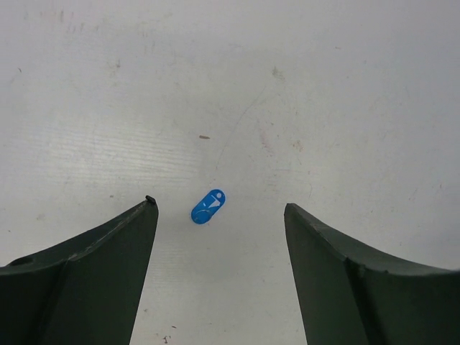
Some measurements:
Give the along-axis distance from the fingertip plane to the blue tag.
roughly 109 mm
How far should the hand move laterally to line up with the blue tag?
left by 15 mm
